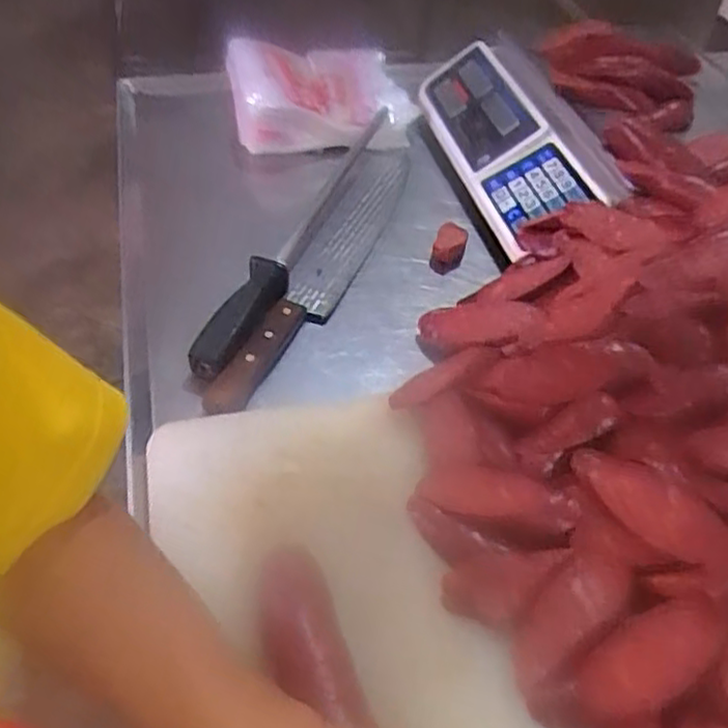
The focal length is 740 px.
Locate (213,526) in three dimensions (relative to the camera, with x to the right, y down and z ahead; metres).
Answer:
(-0.094, 0.101, 0.458)

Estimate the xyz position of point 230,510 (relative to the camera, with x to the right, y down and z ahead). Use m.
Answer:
(-0.084, 0.093, 0.466)

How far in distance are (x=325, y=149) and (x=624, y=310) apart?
39.7 cm

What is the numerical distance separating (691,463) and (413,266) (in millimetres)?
330

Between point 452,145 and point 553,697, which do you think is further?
point 452,145

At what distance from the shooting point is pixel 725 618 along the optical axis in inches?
14.64

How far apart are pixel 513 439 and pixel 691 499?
120mm

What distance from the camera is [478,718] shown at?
0.386m

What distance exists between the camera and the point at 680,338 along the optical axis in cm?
47.6

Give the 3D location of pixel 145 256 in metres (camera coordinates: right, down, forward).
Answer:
(-0.229, -0.113, 0.773)

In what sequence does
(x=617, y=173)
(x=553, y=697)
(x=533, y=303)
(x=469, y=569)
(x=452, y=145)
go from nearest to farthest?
(x=553, y=697)
(x=469, y=569)
(x=533, y=303)
(x=617, y=173)
(x=452, y=145)

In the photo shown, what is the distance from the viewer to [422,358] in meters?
0.591

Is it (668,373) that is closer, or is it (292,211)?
(668,373)

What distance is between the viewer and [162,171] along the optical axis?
80.3 cm

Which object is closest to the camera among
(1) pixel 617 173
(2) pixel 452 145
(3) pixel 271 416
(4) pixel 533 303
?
(3) pixel 271 416

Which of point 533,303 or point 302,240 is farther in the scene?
point 302,240

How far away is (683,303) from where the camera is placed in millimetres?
489

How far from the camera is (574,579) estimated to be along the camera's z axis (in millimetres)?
404

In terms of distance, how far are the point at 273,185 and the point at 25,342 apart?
0.489m

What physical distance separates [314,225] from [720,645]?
19.10 inches

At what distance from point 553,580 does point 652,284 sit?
0.226m

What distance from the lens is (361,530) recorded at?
1.499 feet

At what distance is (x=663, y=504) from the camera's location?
41.4cm
